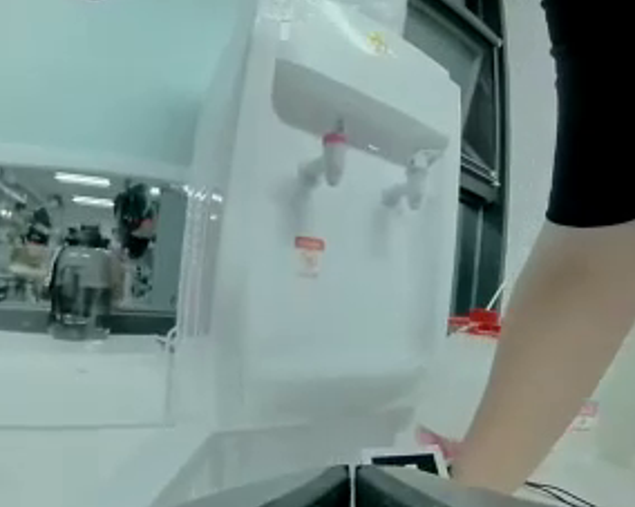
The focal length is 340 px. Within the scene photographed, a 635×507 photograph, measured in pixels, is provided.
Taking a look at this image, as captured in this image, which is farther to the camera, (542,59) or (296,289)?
(542,59)

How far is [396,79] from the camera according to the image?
398mm

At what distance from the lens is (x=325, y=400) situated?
36.5cm

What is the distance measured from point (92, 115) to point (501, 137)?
1760 millimetres

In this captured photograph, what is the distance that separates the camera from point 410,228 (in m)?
0.45

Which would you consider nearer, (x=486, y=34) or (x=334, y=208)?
(x=334, y=208)

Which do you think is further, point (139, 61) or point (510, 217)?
point (510, 217)

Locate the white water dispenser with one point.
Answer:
(345, 215)

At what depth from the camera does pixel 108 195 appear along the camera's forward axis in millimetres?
916

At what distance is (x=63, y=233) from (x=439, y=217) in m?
0.98

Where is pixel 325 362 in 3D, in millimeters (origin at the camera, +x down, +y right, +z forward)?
(126, 8, 373)

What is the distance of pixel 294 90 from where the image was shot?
35.0cm

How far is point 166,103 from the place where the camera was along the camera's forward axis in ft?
3.14

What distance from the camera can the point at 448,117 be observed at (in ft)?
1.47

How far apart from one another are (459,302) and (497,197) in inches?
22.72

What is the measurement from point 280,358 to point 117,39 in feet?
3.51

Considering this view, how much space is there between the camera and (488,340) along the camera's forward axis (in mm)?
655

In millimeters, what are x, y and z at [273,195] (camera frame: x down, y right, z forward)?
(-61, -46, 357)
